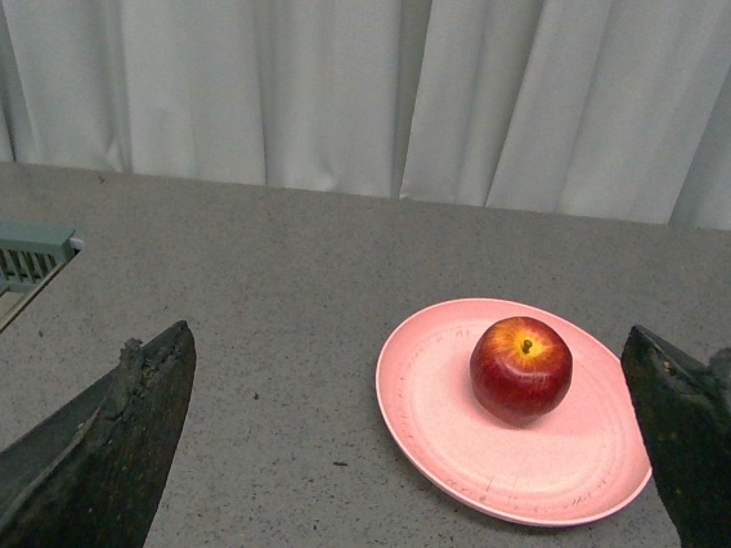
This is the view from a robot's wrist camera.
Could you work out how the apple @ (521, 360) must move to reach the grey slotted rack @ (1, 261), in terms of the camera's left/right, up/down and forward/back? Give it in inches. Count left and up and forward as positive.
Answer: [23, 3, 10]
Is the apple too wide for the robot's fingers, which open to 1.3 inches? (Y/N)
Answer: Y
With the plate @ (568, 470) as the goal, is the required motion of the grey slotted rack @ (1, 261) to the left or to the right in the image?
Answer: right
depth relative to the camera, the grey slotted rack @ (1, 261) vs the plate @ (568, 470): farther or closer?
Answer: farther
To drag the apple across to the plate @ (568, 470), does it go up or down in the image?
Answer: down
